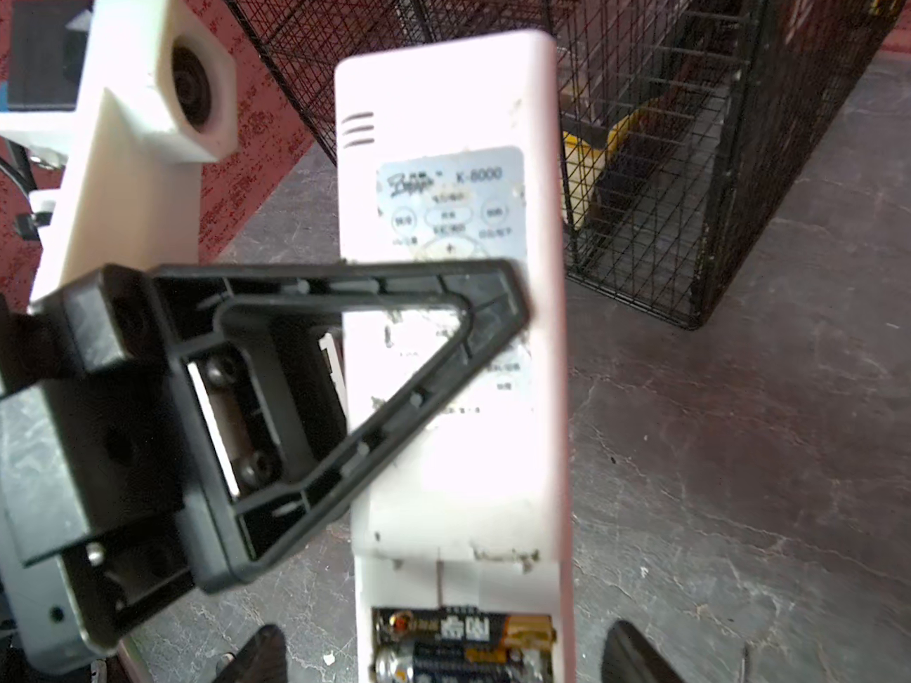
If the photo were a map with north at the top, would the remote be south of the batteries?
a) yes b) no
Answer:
b)
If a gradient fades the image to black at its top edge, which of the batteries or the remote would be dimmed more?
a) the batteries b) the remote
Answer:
b)
